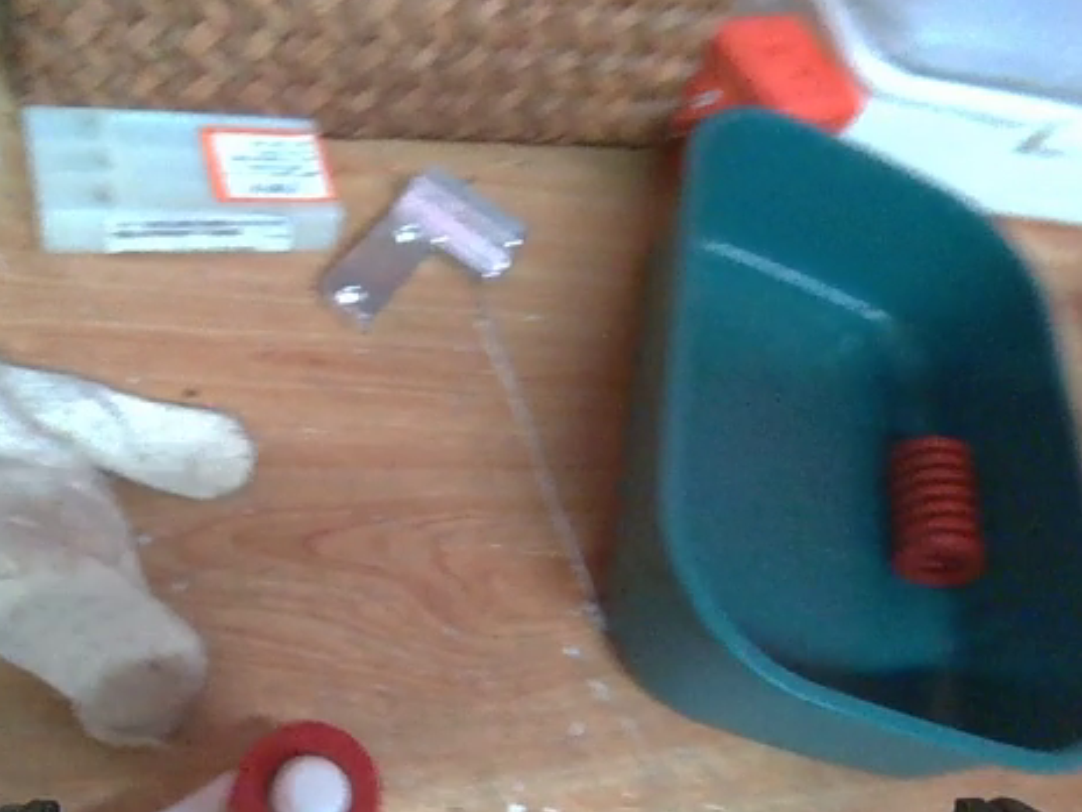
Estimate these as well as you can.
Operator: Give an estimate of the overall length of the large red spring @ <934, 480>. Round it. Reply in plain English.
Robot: About 6 centimeters, I think.
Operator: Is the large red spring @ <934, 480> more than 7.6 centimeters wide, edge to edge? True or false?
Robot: False.
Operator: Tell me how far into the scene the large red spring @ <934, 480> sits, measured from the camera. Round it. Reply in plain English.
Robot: Close to 34 centimeters.
